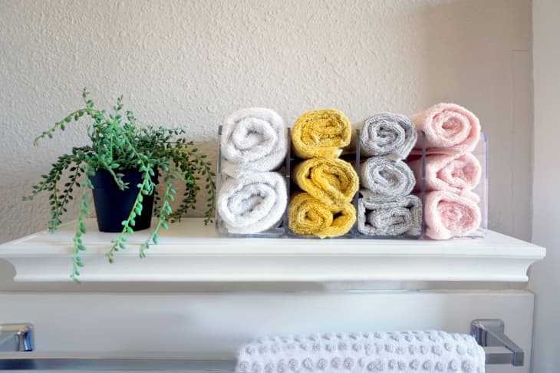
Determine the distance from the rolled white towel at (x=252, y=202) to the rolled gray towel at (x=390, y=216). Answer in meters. 0.153 m
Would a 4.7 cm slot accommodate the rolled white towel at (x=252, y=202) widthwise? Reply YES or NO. NO
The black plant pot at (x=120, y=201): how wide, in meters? 0.089 m
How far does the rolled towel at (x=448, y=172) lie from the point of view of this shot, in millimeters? 430 mm
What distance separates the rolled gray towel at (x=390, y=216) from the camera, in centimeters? 42.6 cm
